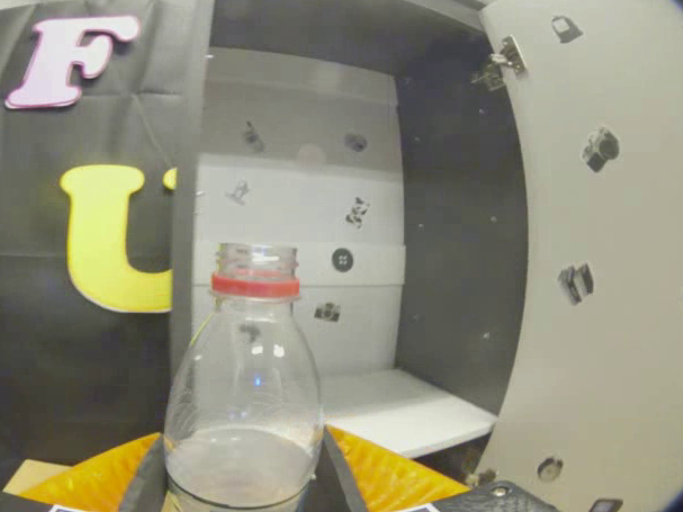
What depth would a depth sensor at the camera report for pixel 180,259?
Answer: Around 22.8 centimetres.
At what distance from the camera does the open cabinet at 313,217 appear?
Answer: Around 58.4 centimetres.
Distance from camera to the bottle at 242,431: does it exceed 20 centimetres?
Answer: No.
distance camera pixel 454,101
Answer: Around 50.1 centimetres.
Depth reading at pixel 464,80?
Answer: Around 46.7 centimetres.
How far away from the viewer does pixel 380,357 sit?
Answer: Around 64.2 centimetres.
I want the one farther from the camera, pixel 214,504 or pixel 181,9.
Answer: Pixel 181,9.
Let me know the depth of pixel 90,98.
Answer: Around 56.8 centimetres.
